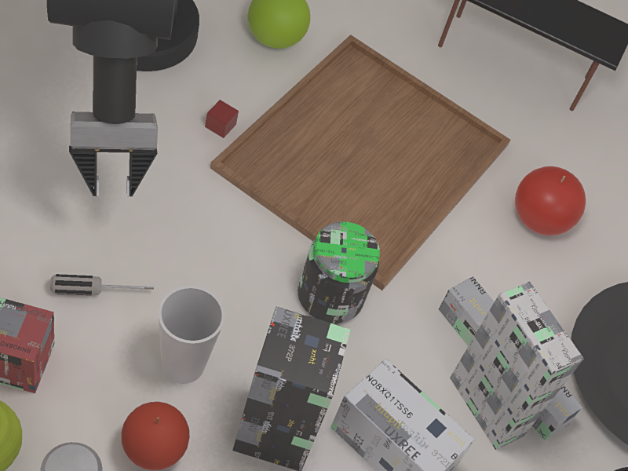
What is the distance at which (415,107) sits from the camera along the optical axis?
1.486 meters

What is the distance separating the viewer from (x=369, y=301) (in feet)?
4.300

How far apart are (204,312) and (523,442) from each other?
0.374 meters

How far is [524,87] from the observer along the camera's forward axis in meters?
1.544

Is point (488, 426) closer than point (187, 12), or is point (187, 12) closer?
point (488, 426)

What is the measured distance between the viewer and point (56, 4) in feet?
3.528

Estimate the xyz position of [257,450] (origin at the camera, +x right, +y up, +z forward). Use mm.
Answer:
(-58, -217, 1163)

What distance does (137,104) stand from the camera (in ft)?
4.636

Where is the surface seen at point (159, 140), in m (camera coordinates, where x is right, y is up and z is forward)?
(-0.186, 0.115, 1.388)

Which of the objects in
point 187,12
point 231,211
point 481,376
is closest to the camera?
point 481,376

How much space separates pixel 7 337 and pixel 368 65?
0.626 meters

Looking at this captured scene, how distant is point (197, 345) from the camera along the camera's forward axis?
3.697ft

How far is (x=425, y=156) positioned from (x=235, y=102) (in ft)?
0.816

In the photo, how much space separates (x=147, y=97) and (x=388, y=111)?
30.6cm

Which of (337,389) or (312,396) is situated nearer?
(312,396)

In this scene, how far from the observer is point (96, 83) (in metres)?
1.148

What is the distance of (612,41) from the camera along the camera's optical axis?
1.467 metres
